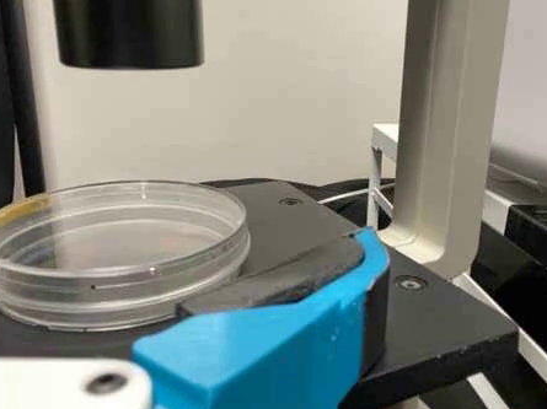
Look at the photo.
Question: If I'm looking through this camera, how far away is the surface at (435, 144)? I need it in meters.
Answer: 0.261 meters

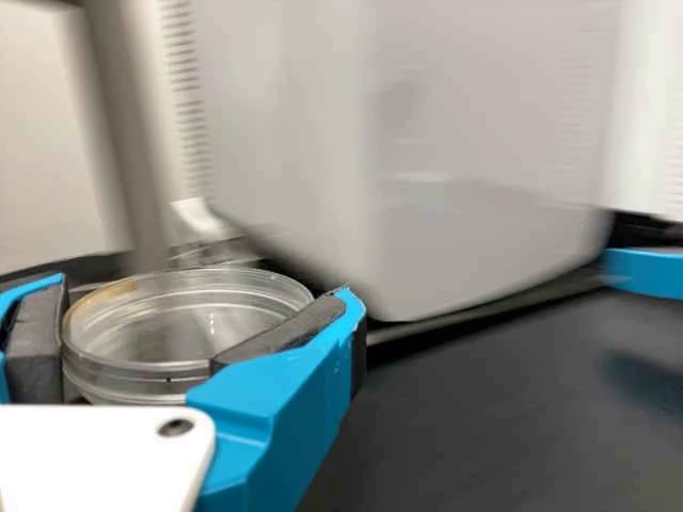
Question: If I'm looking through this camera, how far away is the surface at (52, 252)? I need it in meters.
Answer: 0.886 meters

